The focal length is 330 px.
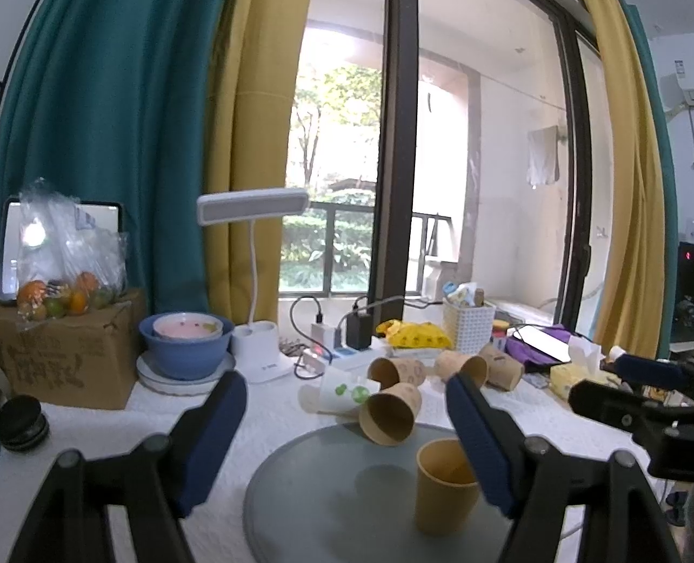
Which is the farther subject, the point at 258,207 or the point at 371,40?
the point at 371,40

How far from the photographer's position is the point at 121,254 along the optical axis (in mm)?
464

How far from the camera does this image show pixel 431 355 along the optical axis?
688 millimetres

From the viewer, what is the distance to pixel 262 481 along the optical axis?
0.297m

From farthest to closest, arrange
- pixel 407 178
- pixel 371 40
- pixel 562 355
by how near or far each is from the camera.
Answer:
pixel 371 40, pixel 407 178, pixel 562 355

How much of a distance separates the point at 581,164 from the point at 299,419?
1.300 metres

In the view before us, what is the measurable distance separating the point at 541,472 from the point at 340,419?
1.357 feet

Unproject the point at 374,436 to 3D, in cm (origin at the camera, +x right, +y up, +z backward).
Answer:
(3.6, -19.9, -39.2)

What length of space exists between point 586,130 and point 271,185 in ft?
4.100

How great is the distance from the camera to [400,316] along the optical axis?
0.793 meters

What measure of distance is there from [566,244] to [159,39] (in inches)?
55.67

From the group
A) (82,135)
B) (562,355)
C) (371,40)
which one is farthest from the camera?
(371,40)

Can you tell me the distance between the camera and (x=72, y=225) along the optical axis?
39.2 centimetres

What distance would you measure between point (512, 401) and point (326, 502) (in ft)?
1.229

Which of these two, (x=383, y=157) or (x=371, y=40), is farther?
(x=371, y=40)

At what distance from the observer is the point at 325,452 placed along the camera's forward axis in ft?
1.183

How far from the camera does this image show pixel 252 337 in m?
0.557

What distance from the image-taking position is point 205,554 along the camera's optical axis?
187 mm

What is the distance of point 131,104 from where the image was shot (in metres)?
0.439

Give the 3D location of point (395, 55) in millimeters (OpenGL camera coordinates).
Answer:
(120, 560, -676)

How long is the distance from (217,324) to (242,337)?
1.97 inches

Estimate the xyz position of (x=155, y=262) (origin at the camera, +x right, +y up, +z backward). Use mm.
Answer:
(-348, 37, -531)

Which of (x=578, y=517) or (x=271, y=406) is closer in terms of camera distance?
(x=578, y=517)
